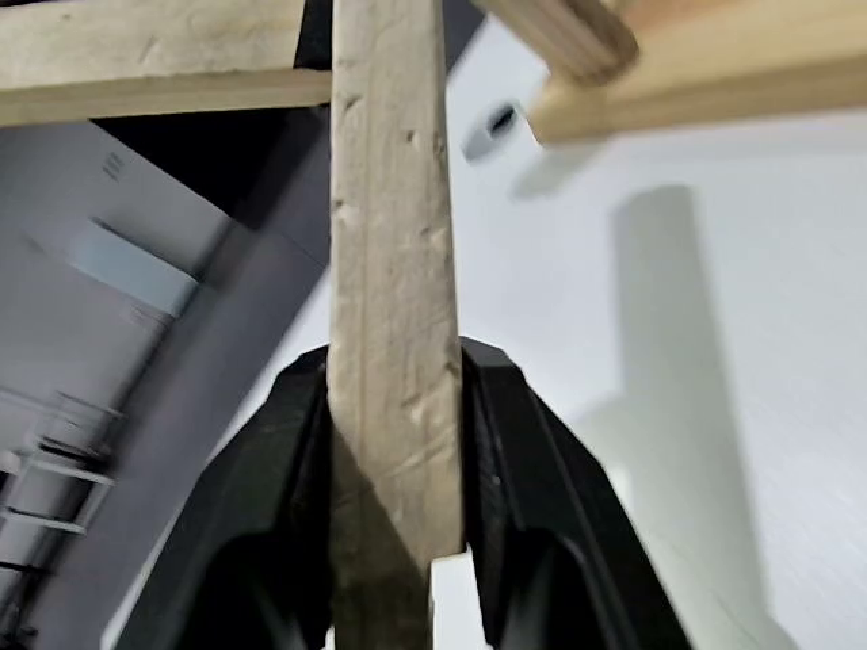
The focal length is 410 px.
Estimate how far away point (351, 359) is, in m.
0.068
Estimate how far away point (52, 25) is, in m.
0.106
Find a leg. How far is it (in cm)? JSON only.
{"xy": [389, 312], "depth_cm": 7.0}
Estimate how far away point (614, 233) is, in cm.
24.5
